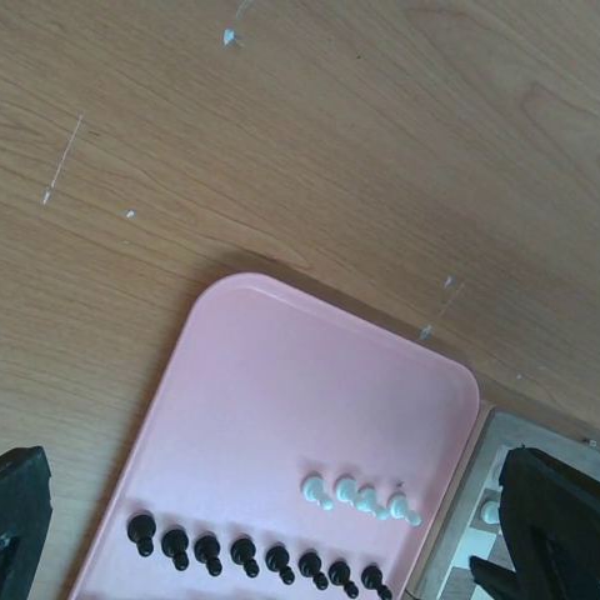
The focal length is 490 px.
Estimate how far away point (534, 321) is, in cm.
37.0
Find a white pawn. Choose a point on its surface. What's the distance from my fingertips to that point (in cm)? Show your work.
Where the fingertips would meet: pixel (275, 478), depth ≈ 9.5 cm
White pawn: pixel (314, 488), depth ≈ 30.8 cm
Ahead = object depth - fingertip depth = 30.8 - 9.5 = 21.3 cm
Right of the fingertips ≈ 2.6 cm
Down from the fingertips ≈ 8.3 cm
Distance = √(ahead² + right² + down²) = √(21.3² + 2.6² + 8.3²) = 23.0 cm
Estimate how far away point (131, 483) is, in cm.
26.9
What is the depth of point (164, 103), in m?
0.25
